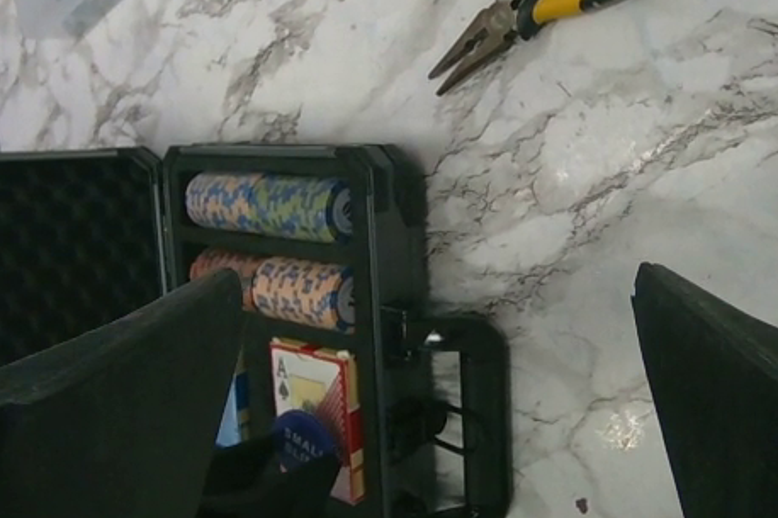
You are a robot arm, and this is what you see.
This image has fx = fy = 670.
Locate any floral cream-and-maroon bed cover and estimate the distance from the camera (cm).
not in view

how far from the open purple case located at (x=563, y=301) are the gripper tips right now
open purple case not visible

